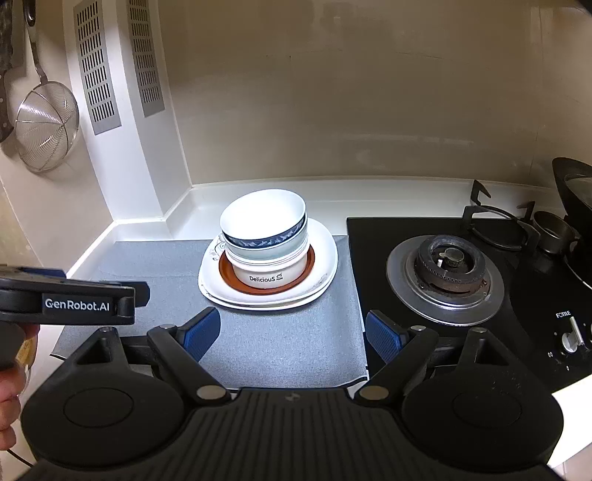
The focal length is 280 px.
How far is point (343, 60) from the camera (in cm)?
43.8
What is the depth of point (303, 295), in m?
0.342
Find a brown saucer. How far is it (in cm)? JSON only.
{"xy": [226, 273], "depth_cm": 41.1}
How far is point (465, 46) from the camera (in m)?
0.371
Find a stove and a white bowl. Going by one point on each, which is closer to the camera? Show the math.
Stove: at (444, 274), depth ≈ 33.5 cm
White bowl: at (262, 219), depth ≈ 37.1 cm
Comparison: 33.5 < 37.1
Answer: stove
